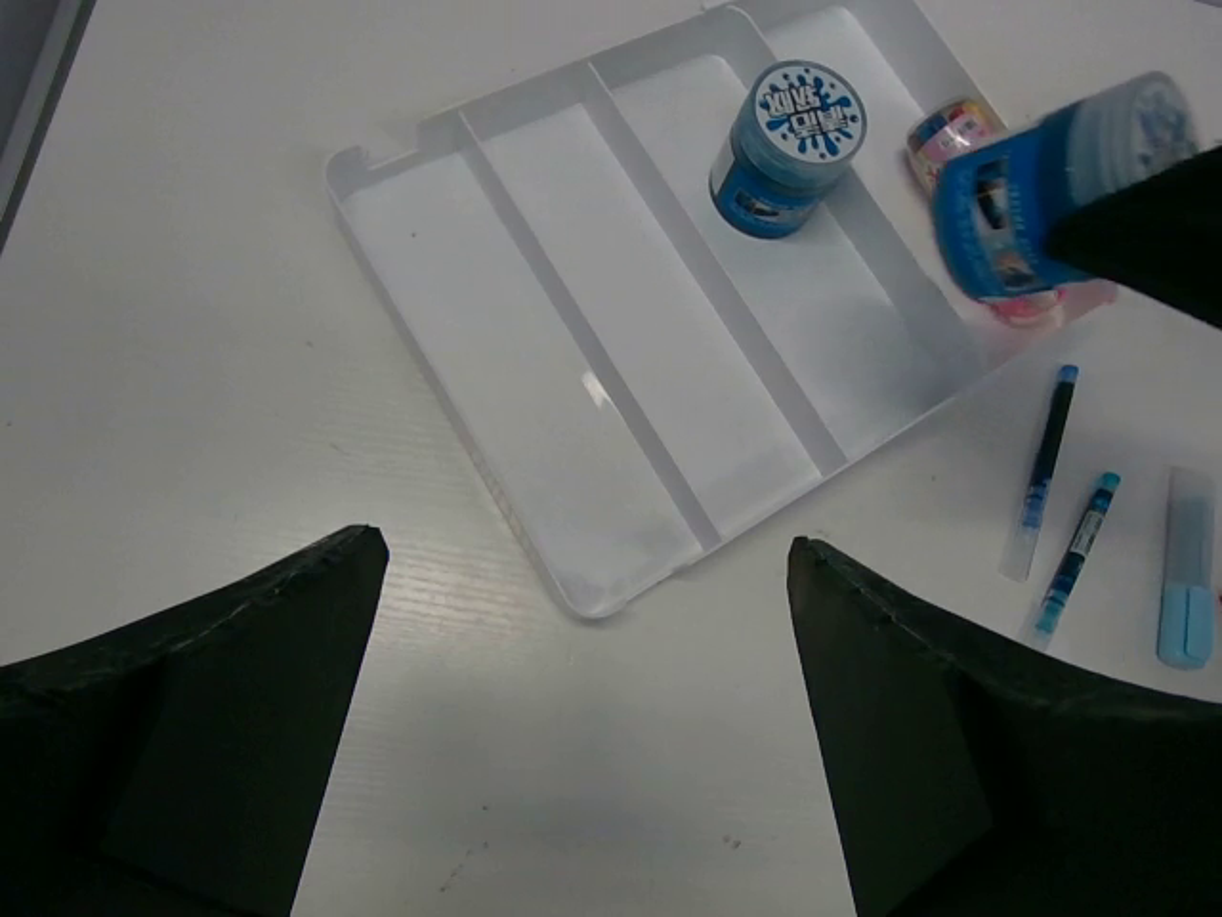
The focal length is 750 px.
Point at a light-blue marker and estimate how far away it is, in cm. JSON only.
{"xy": [1093, 520], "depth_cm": 42.9}
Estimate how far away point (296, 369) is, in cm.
37.3
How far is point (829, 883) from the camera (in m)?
0.360
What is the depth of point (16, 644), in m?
0.322
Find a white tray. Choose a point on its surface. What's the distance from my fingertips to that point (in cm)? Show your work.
Where the fingertips would meet: pixel (580, 549), depth ≈ 14.9 cm
White tray: pixel (652, 373), depth ≈ 40.6 cm
Forward = object depth - fingertip depth = 40.6 - 14.9 = 25.7 cm
Right of the fingertips ≈ 2.8 cm
Down from the fingertips ≈ -6.6 cm
Distance = sqrt(forward^2 + right^2 + down^2) = sqrt(25.7^2 + 2.8^2 + (-6.6)^2) = 26.7 cm
